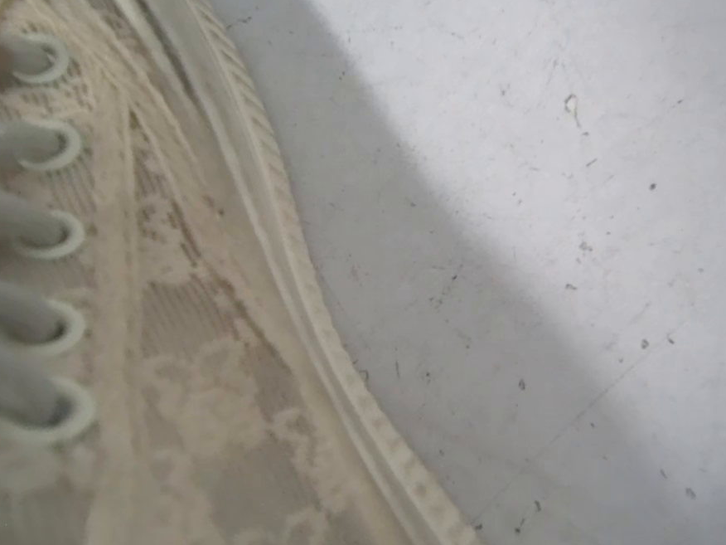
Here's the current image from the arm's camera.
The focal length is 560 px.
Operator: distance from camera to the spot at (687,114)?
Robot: 120 mm
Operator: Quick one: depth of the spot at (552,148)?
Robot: 126 mm
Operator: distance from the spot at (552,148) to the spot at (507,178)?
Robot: 13 mm
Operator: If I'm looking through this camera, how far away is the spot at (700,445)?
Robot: 110 mm
